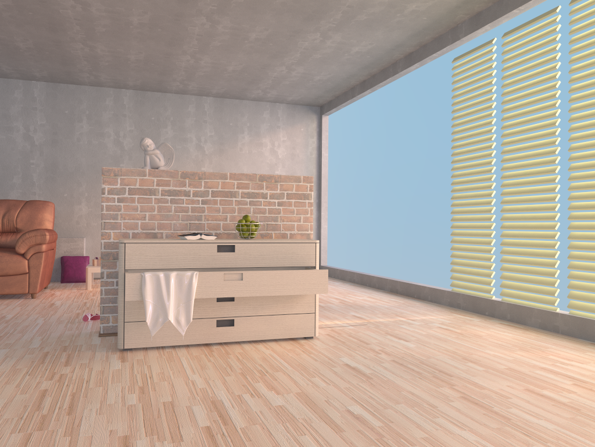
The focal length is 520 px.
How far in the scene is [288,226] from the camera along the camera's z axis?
11.8 feet

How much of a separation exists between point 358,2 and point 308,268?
2224 millimetres

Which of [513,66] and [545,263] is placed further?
[513,66]

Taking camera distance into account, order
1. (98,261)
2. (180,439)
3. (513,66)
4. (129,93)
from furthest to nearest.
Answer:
(129,93) → (98,261) → (513,66) → (180,439)

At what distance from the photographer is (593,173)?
10.6 feet

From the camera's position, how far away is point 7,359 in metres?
2.64

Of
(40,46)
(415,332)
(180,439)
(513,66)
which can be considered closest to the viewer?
(180,439)

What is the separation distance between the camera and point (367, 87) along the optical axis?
6156mm

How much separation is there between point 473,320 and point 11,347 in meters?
3.09

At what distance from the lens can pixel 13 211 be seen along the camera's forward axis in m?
5.40

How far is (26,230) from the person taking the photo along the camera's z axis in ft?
17.7

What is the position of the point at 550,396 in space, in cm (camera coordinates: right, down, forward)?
(105, 72, 215)

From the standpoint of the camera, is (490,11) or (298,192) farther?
(490,11)

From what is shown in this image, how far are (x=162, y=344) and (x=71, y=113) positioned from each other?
15.4 ft

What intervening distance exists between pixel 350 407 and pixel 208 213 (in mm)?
1816

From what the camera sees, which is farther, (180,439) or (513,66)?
(513,66)

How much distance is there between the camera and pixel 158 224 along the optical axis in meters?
3.32

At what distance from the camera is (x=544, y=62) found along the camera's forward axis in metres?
3.61

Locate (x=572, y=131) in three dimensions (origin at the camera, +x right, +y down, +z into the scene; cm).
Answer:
(181, -60, 338)

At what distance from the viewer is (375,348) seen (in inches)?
117

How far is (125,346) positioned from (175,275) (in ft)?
1.70

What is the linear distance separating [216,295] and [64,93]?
4.91m

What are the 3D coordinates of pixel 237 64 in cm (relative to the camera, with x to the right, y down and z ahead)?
(-66, -174, 565)
